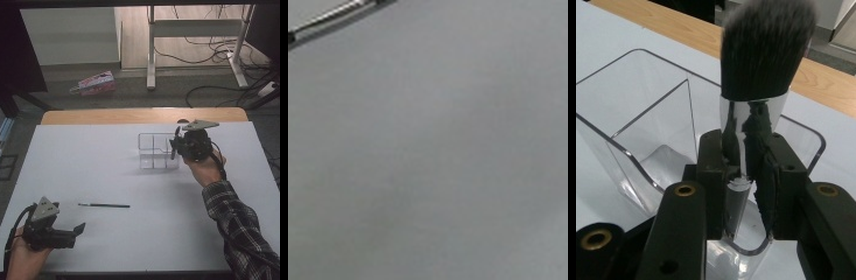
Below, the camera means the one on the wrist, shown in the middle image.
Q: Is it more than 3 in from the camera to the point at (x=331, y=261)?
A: yep
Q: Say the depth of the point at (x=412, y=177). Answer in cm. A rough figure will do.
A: 16 cm or so.
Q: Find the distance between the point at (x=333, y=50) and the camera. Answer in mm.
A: The point at (x=333, y=50) sits about 175 mm away.
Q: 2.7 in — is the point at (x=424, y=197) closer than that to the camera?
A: nope
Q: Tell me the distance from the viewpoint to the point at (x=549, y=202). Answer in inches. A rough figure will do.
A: Approximately 6 in.
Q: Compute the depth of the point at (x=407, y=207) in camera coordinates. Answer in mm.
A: That's 158 mm.
